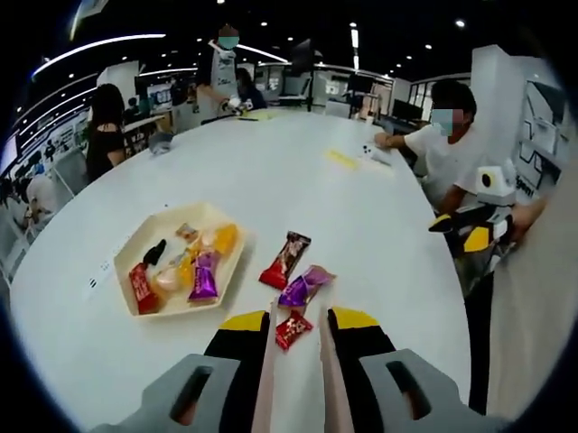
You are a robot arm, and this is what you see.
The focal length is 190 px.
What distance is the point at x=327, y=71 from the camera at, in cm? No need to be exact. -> 446
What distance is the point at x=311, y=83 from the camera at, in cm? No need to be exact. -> 160
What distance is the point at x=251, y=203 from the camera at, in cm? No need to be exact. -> 37
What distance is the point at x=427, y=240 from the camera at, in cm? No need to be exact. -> 32
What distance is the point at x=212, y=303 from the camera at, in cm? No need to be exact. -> 19
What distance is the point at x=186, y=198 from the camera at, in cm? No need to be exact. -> 37
